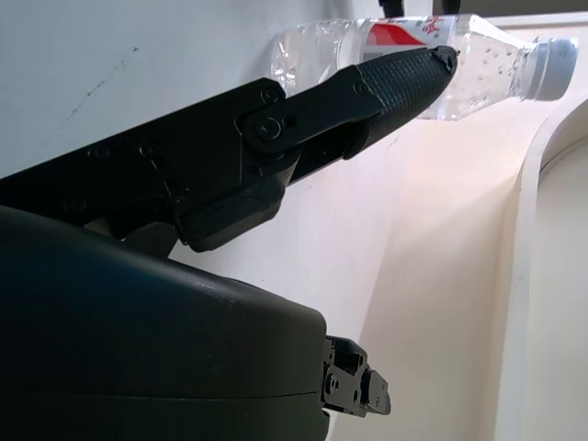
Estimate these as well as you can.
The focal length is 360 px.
**Question:** Distance of the spot at pixel (188, 331) from camera < 0.03 meters? Return a boolean.
**Answer:** False

**Question:** What depth does the camera see the spot at pixel (343, 46) at, in meters?
**Answer:** In this image, the depth of the spot at pixel (343, 46) is roughly 0.226 meters.

**Question:** Could you estimate how far the spot at pixel (290, 72) is from the camera, in meters?
**Answer:** Seen from the camera, the spot at pixel (290, 72) lies at a depth of 0.235 meters.

